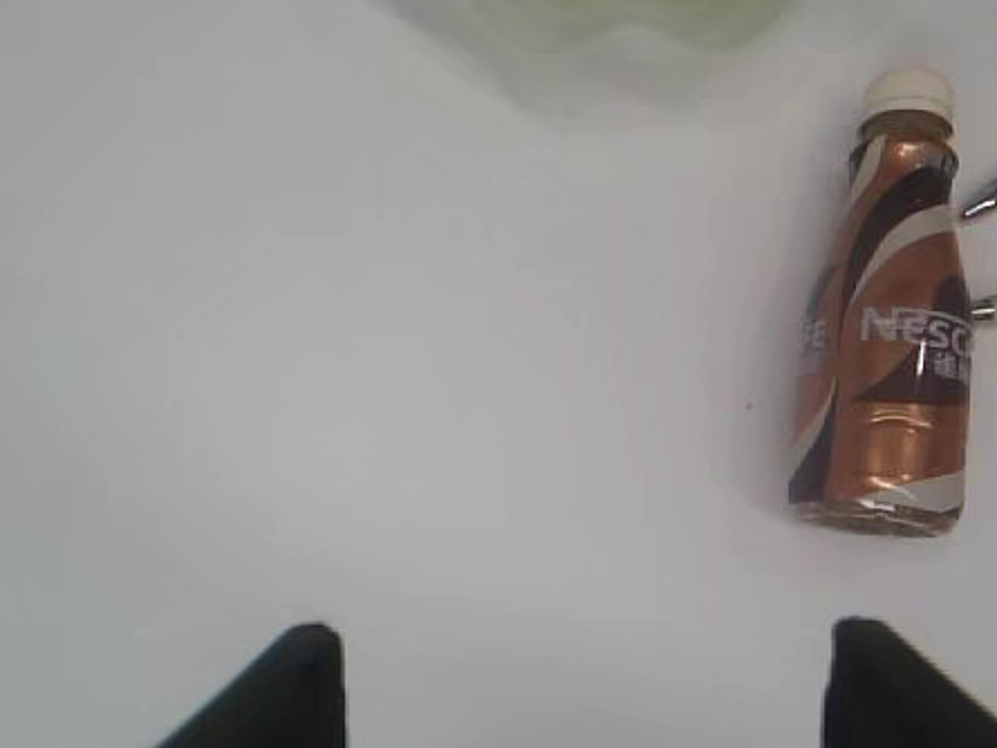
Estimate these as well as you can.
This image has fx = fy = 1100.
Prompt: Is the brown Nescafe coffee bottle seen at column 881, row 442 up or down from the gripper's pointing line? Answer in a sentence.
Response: Go down.

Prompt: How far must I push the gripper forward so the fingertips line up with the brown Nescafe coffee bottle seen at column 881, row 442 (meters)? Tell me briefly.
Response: Approx. 0.225m.

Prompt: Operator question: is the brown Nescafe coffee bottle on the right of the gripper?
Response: yes

